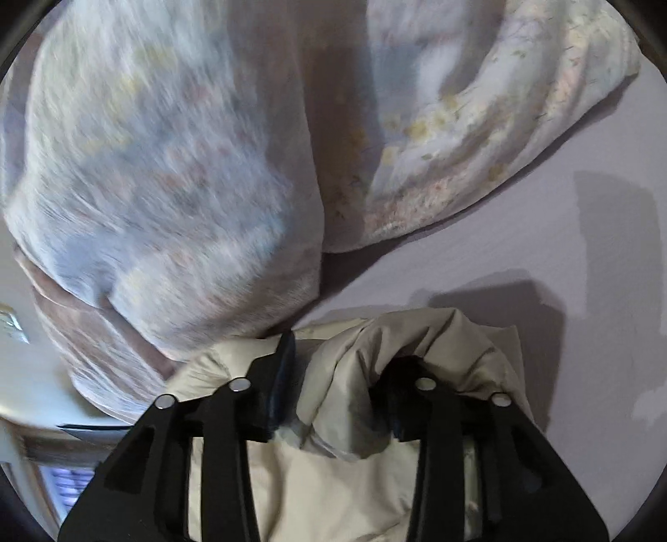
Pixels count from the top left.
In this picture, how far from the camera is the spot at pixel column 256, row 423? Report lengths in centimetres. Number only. 6.3
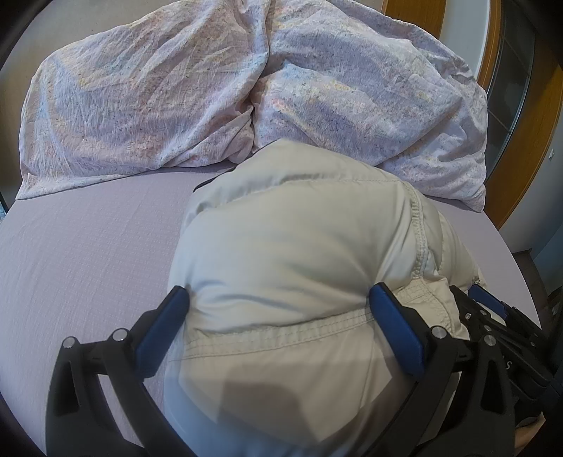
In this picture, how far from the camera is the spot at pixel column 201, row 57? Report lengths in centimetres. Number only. 22.0
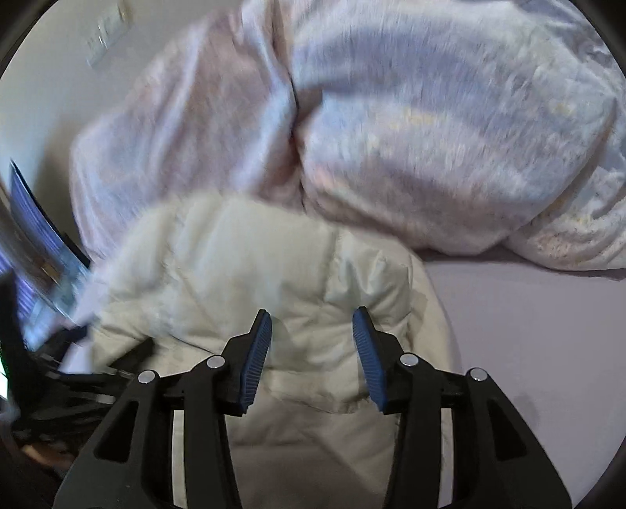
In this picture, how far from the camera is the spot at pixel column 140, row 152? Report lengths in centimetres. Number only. 23.2
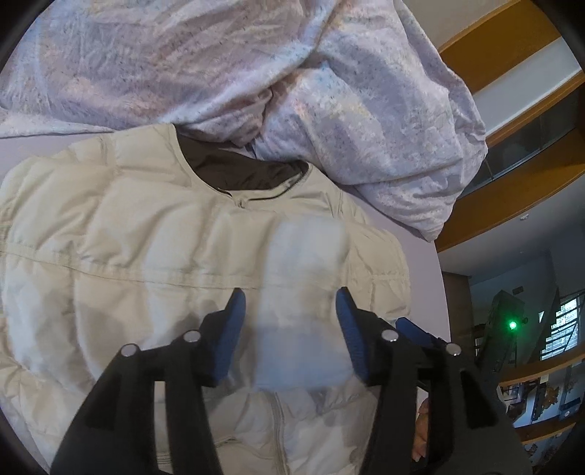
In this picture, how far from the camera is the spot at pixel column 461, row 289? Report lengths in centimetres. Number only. 208.9
